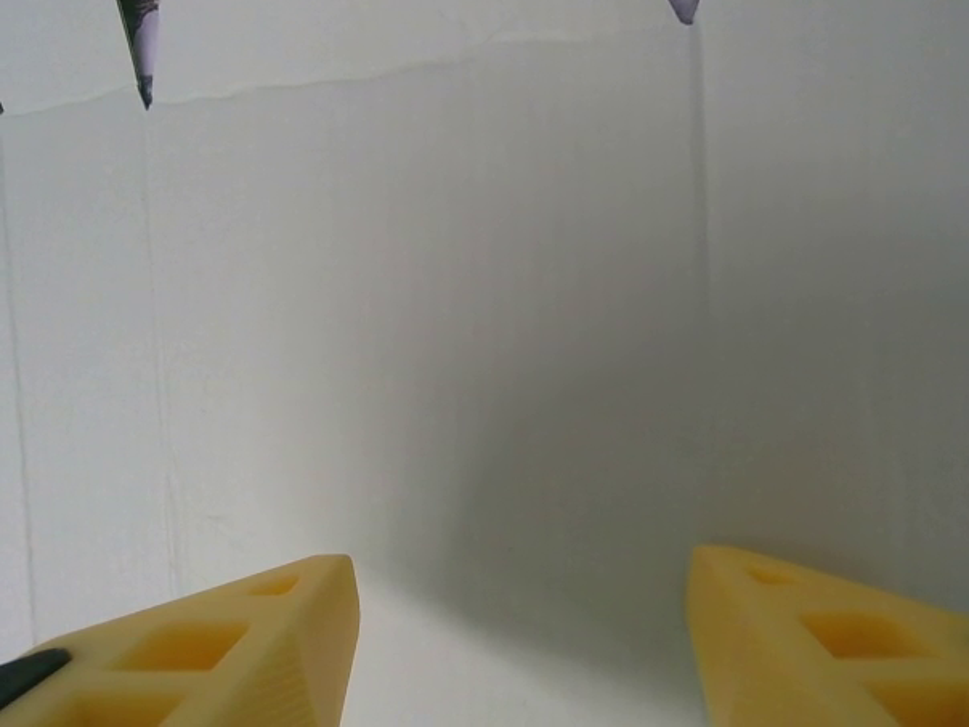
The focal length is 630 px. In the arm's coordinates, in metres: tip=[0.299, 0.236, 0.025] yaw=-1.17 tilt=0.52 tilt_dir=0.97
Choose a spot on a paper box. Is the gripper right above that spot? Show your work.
Paper box: pixel (490, 281)
Going straight down, the gripper lands at: (542, 553)
Offset right in the image ~ -0.008 m
Offset up in the image ~ 0.046 m
Image right, in the arm's axes = (cos(yaw), sin(yaw)) = (cos(-1.17), sin(-1.17)) = (0.390, -0.921)
Image up, in the arm's axes = (-sin(yaw), cos(yaw)) = (0.921, 0.390)
Move = offset right * image right + offset up * image up = -0.008 * (0.390, -0.921) + 0.046 * (0.921, 0.390) = (0.039, 0.025) m
Goal = tip + move = (0.299, 0.236) + (0.039, 0.025) = (0.338, 0.261) m
Length of the move = sqrt(0.039**2 + 0.025**2) = 0.046 m
Lined up (within 0.02 m)? 0.046 >= 0.02, so no
